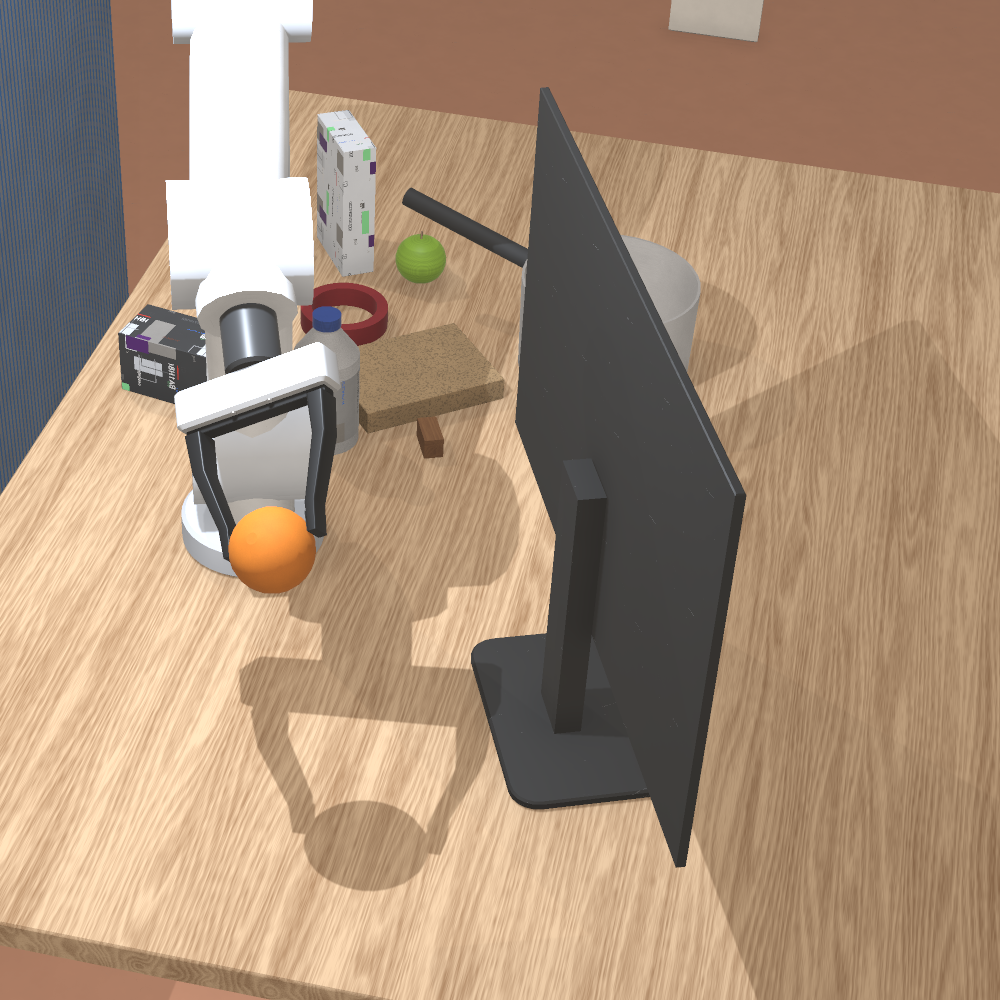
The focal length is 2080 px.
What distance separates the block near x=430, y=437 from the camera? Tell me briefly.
Roughly 7.3 ft from the viewpoint.

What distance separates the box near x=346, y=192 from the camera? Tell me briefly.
Roughly 8.0 ft from the viewpoint.

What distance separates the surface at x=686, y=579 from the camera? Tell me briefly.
Roughly 5.0 ft from the viewpoint.

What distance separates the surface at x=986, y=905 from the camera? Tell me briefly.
Roughly 5.8 ft from the viewpoint.

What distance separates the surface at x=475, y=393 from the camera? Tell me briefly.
Roughly 7.5 ft from the viewpoint.

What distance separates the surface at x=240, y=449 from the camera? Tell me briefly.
Roughly 6.5 ft from the viewpoint.

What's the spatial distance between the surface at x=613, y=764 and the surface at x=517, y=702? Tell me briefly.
My estimate is 0.4 ft.

